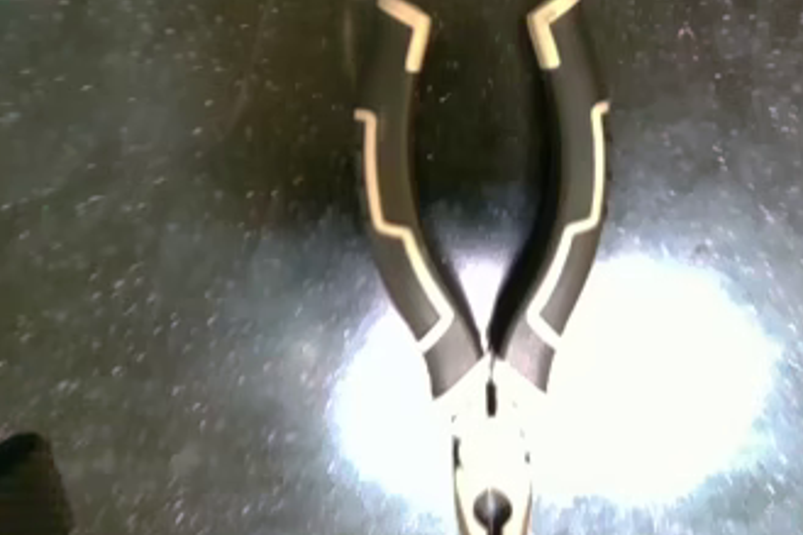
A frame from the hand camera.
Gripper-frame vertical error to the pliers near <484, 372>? 0.053 m down
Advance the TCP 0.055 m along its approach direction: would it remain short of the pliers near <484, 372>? yes
